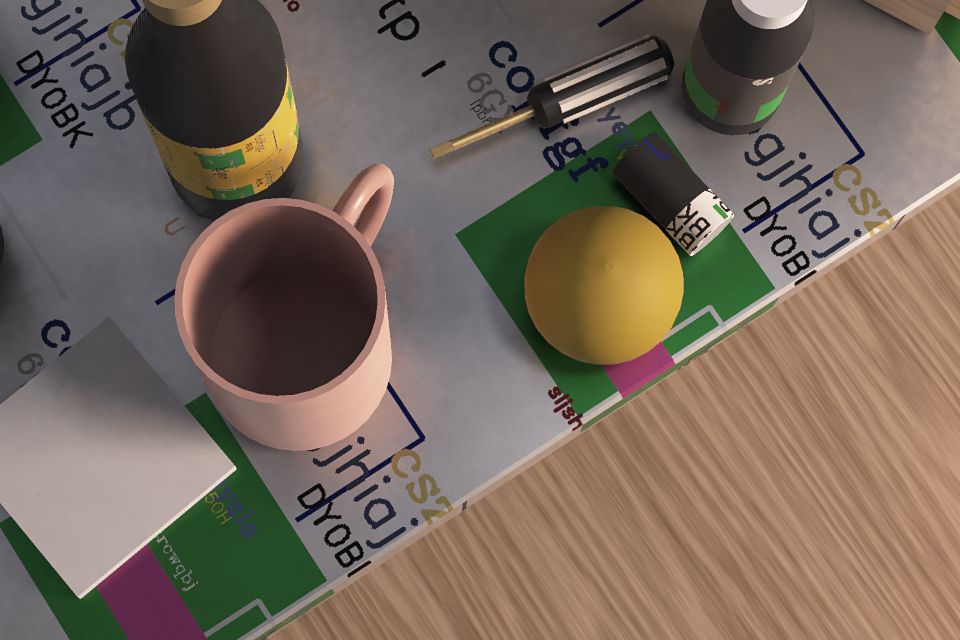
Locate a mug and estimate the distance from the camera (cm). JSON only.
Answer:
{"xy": [291, 314], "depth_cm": 99.9}

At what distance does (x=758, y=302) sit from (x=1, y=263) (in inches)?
12.93

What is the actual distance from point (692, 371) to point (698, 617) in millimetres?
202

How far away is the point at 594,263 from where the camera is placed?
3.091 feet

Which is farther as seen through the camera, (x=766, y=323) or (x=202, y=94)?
(x=766, y=323)

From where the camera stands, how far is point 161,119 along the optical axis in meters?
0.877

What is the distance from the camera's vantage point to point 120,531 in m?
0.973

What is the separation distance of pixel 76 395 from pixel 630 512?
96.2 cm

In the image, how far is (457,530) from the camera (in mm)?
1888

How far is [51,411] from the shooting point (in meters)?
0.984

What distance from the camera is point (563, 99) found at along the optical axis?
1.006 metres

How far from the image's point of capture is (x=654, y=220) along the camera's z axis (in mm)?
1015

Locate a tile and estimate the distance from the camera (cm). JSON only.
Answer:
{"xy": [101, 457], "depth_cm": 98.0}

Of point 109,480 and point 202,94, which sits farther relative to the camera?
point 109,480

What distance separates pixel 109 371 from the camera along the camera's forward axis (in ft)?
3.240

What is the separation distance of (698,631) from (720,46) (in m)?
1.010

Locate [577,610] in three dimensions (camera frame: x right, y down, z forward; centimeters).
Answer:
(7.9, 23.4, 187.6)

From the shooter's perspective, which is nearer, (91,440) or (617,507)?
(91,440)

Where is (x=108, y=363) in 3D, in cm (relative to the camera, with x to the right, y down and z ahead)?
(-15.8, 1.9, 98.8)
